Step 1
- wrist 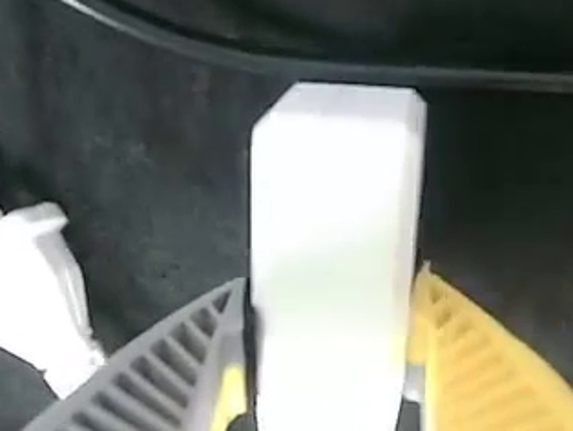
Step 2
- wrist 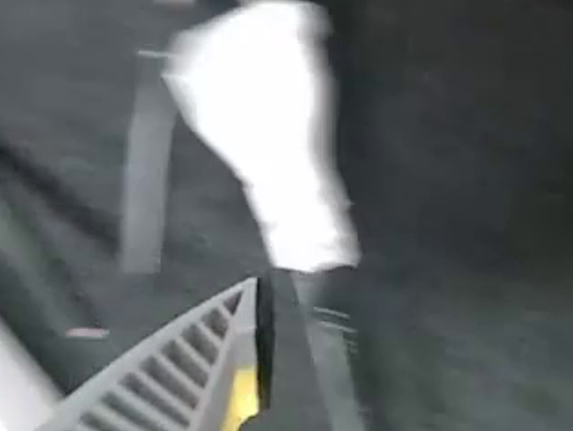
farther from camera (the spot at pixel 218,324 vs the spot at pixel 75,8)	spot at pixel 75,8
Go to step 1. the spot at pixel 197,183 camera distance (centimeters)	14.5
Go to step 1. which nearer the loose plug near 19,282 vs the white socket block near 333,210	white socket block
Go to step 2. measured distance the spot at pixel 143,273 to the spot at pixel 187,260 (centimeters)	1.0
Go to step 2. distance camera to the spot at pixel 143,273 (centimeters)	16.1
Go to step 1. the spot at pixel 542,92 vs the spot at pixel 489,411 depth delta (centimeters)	2.5
